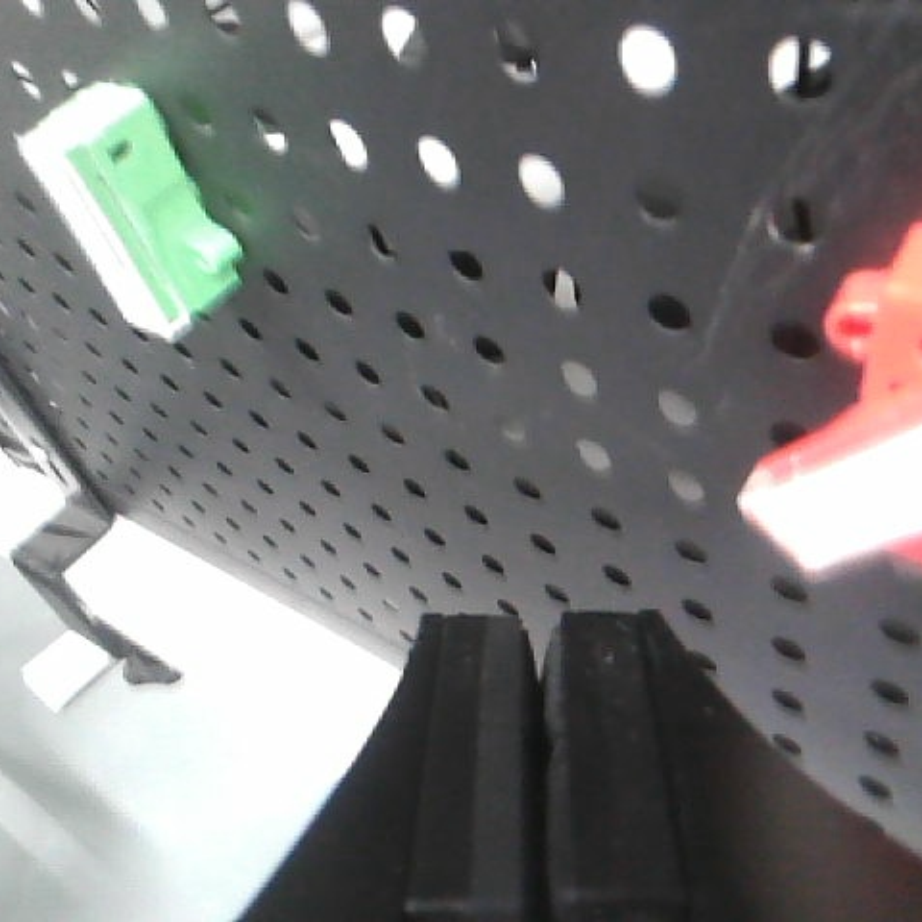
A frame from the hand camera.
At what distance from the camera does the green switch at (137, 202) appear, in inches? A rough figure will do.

6 inches.

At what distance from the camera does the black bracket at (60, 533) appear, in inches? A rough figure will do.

15 inches.

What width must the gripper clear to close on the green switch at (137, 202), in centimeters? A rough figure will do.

2 centimeters.

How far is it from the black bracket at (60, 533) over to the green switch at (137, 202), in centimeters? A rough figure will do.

26 centimeters.

